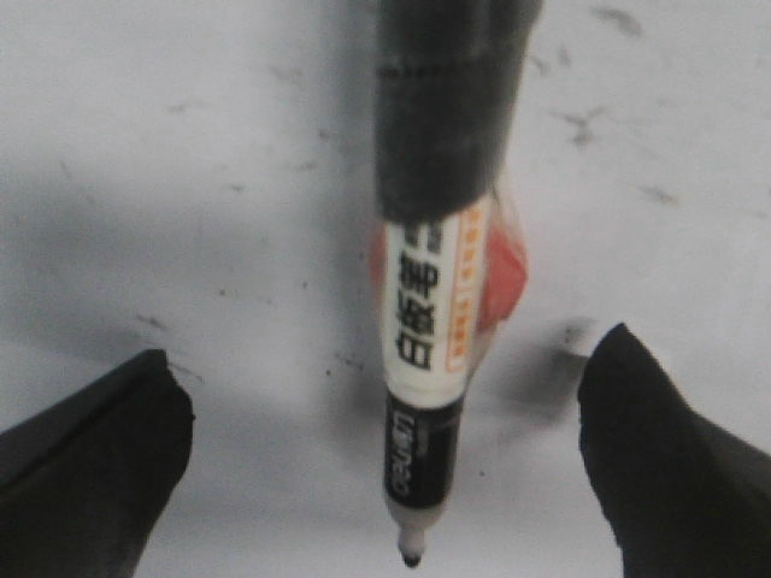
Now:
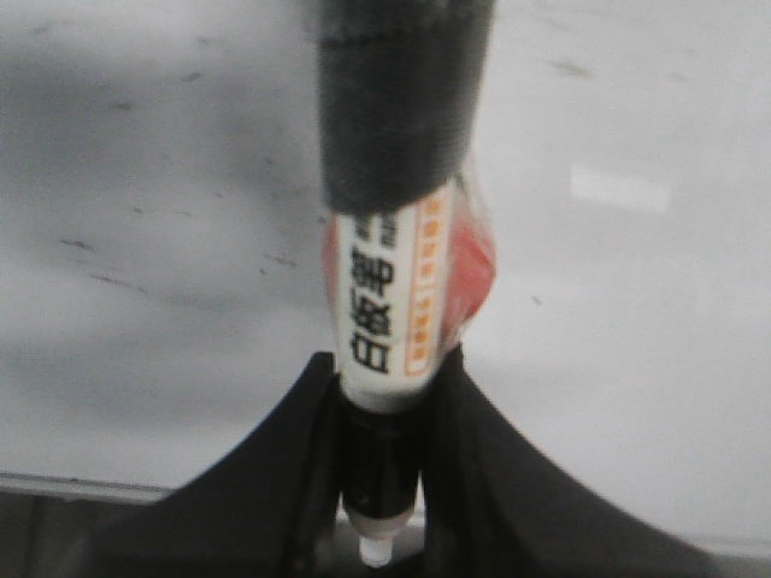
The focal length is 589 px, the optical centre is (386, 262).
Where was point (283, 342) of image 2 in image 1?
[328, 448]
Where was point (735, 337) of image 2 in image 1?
out of view
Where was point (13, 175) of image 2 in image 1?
[114, 247]
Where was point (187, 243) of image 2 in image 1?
[259, 331]
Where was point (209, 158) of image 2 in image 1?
[304, 247]
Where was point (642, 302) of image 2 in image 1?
hidden
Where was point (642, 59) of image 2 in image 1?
[729, 192]
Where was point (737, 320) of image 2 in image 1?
out of view
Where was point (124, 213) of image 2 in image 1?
[208, 294]
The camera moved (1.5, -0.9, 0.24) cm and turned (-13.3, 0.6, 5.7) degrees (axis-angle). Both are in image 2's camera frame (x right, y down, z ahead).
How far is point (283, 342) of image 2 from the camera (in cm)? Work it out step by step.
In image 1: (328, 448)
Lens distortion: small
Corrected for the turn = (328, 448) rotated by (13.3, -0.6, -5.7) degrees = (336, 311)
Disparity in x = 336 − 283 = 53 px
Pixels from centre = 336 − 386 = -50 px
Depth = (focal length × move right − pixels from centre × move ahead) ÷ disparity = (589 × 1.5 − (-50) × 0.24) ÷ 53 = (883.5 − (-12)) ÷ 53 = 895.5 ÷ 53 = 16.9 cm
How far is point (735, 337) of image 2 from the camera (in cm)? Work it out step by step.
In image 1: out of view, so can't triangulate
Depth ≈ 15.4 cm
